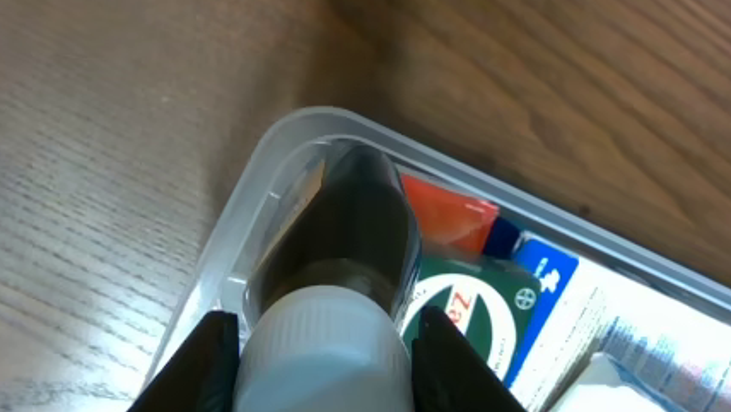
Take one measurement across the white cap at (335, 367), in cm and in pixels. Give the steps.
Actual size ~ 2.3 cm
Edges: (239, 367), (409, 367)
Apparent size = 409 - 239 = 170 px
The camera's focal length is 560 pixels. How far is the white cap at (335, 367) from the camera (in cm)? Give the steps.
Depth = focal length * actual size / apparent size = 560 * 2.3 / 170 = 7.6 cm
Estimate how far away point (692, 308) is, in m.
0.251
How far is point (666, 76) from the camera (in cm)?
26.0
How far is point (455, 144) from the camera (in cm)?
25.2
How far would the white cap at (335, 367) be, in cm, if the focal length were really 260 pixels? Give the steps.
Depth = focal length * actual size / apparent size = 260 * 2.3 / 170 = 3.5 cm
